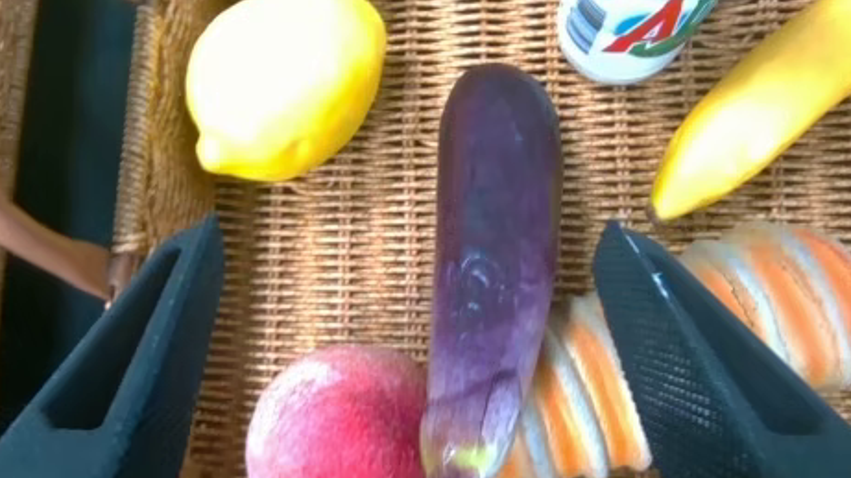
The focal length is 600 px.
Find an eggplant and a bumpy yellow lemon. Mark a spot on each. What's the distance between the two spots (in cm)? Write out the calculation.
Eggplant: pixel (501, 120), depth: about 20.7 cm
Bumpy yellow lemon: pixel (287, 54), depth: about 21.0 cm
Offset across the image: about 7.8 cm
Depth offset = 21.0 - 20.7 = 0.3 cm
Distance = sqrt(offset across the image^2 + depth offset^2) = sqrt(7.8^2 + 0.3^2) = 7.8 cm
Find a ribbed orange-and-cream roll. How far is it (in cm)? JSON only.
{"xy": [783, 275], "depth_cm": 19.6}
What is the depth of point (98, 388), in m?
0.09
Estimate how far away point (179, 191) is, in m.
0.23
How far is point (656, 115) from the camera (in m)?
0.25
